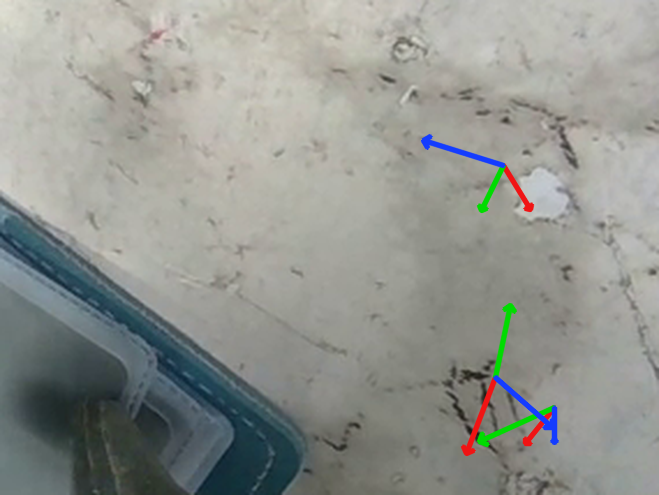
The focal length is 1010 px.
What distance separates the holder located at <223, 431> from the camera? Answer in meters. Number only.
0.147
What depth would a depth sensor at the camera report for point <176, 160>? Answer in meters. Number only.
0.138
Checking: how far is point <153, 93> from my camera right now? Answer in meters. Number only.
0.136
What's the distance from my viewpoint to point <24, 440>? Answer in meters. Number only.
0.149
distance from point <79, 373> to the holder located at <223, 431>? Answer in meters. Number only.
0.023
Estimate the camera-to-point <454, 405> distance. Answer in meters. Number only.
0.138
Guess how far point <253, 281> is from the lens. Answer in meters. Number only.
0.141
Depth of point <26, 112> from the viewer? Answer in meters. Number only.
0.143
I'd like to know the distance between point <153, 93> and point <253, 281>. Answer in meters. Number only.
0.029
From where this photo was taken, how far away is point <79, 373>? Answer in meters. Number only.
0.146
